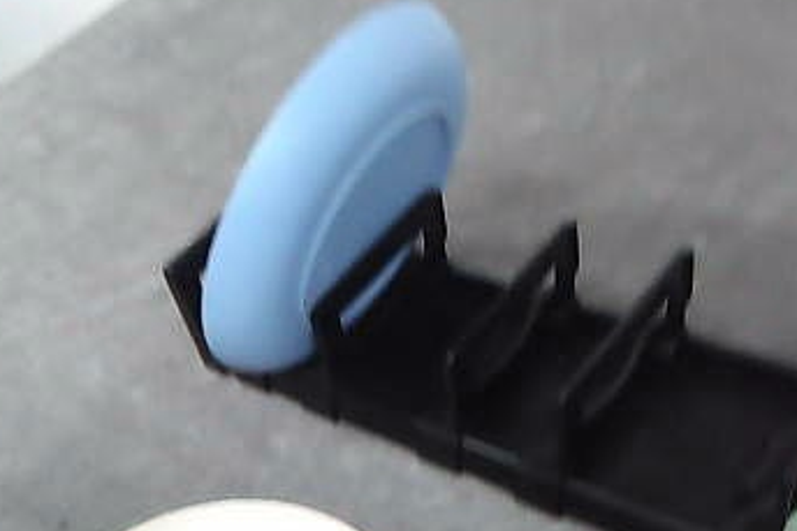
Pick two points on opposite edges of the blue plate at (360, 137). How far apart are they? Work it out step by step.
Real size: about 18.1 cm
Edges: (206, 341), (450, 29)
Size in pixels = sqrt((450 - 206)^2 + (341 - 29)^2) = 396 px
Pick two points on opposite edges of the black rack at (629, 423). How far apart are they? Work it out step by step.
Real size: about 12.8 cm
Edges: (462, 469), (567, 224)
Size in pixels = sqrt((567 - 462)^2 + (469 - 224)^2) = 267 px
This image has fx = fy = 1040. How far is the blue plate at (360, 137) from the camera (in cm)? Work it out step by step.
Depth = focal length * real size / size in pixels = 1040 * 18.1 / 396 = 47.5 cm
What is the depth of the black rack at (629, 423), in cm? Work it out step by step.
Depth = focal length * real size / size in pixels = 1040 * 12.8 / 267 = 49.9 cm
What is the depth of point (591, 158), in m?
0.641
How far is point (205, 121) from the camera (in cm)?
80.7
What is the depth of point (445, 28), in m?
0.482
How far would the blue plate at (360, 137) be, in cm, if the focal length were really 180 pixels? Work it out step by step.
Depth = focal length * real size / size in pixels = 180 * 18.1 / 396 = 8.2 cm
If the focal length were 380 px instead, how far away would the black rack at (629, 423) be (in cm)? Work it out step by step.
Depth = focal length * real size / size in pixels = 380 * 12.8 / 267 = 18.2 cm
